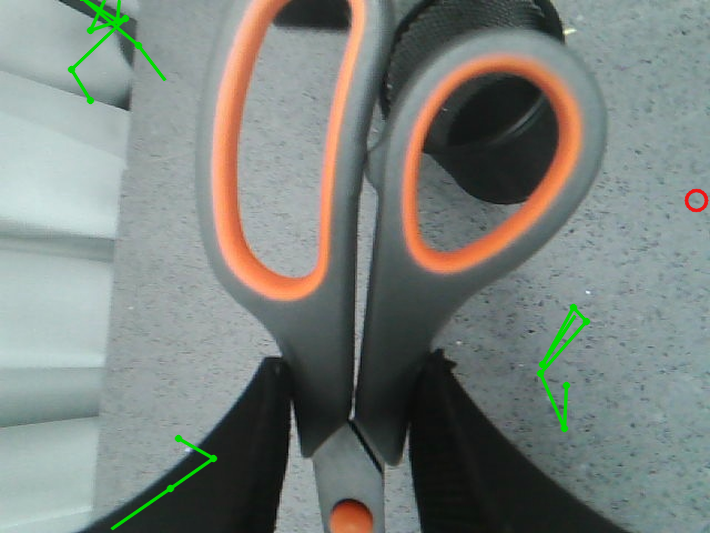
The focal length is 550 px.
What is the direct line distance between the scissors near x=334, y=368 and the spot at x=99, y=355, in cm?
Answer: 41.8 cm
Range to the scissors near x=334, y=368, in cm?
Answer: 10.8 cm
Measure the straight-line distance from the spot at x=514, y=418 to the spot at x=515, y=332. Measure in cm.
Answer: 4.6 cm
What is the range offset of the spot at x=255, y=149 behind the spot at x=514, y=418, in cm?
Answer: 14.0 cm
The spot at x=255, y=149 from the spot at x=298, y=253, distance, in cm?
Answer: 10.2 cm
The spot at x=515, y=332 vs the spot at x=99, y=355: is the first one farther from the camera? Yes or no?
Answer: no
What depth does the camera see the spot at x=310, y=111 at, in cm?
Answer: 42.3 cm
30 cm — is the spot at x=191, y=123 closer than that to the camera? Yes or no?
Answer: no
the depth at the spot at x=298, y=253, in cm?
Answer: 39.7 cm
